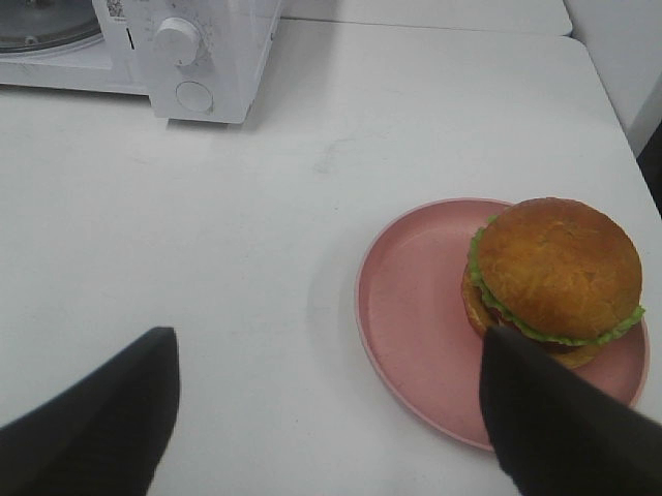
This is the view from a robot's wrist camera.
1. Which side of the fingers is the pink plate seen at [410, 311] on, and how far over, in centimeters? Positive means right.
6
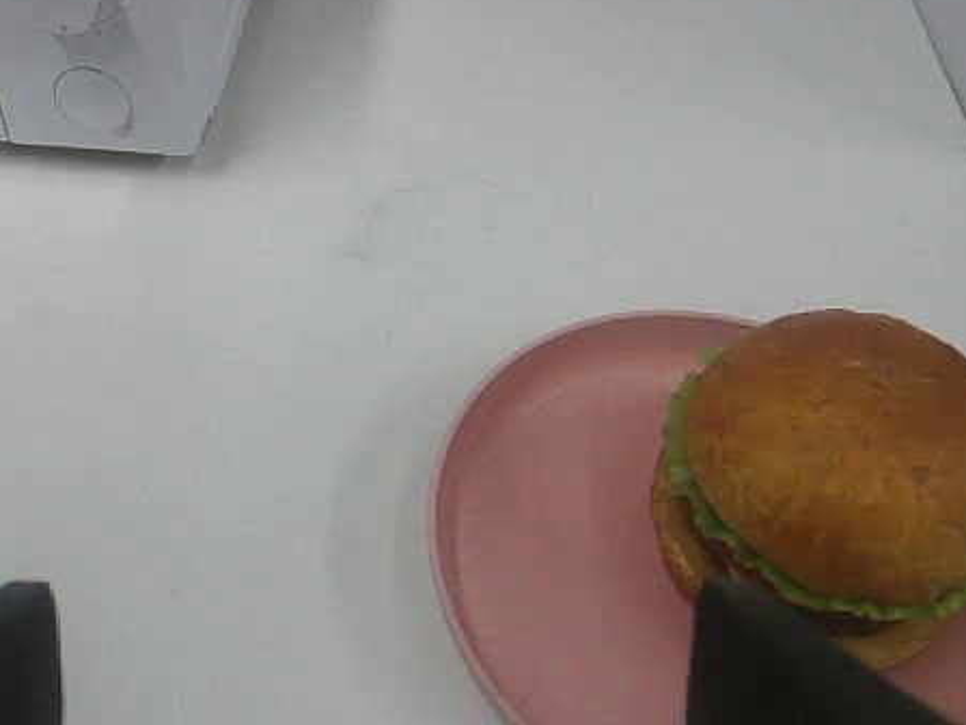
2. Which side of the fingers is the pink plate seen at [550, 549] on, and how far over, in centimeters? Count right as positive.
7
